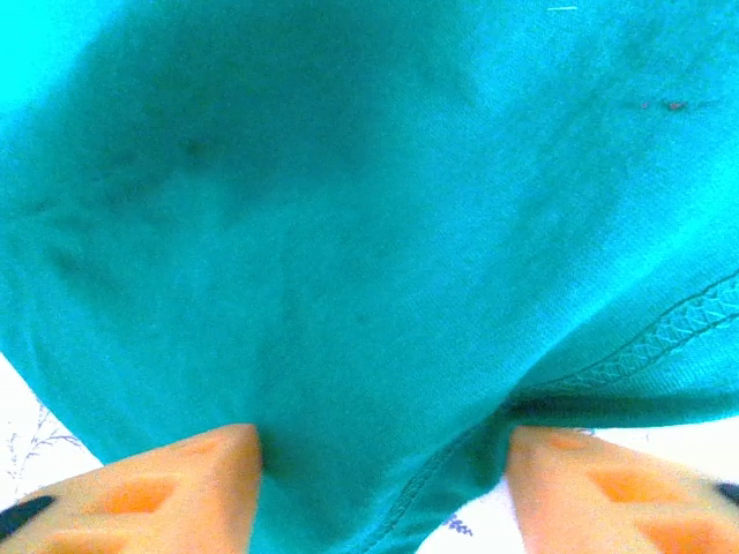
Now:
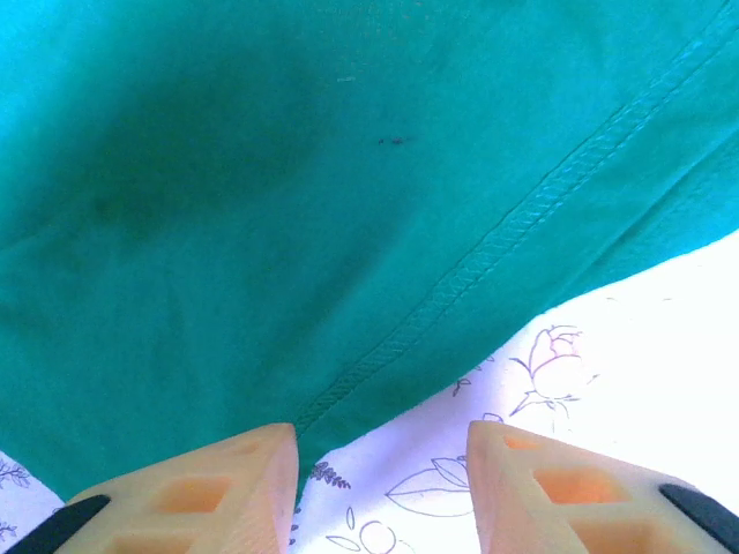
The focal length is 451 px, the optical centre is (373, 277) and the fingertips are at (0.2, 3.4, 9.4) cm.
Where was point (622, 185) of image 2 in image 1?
out of view
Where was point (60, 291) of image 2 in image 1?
[138, 248]
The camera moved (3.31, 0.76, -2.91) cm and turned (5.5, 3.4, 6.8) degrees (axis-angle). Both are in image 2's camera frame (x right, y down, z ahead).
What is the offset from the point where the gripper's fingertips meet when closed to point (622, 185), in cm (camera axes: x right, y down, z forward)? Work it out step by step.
Match in image 1: out of view, so can't triangulate
Estimated depth: about 10.0 cm
Right of the camera = (x - centre x) * depth / focal length = (622 - 373) * 10.0 / 451 = 5.5 cm
Down from the camera = (y - centre y) * depth / focal length = (185 - 277) * 10.0 / 451 = -2.0 cm
From the fingertips = (right, down, depth) - fingertips = (5.5, -2.0, 10.0) - (0.2, 3.4, 9.4) = (5.3, -5.4, 0.6) cm
Is that point where the fingertips would close? no
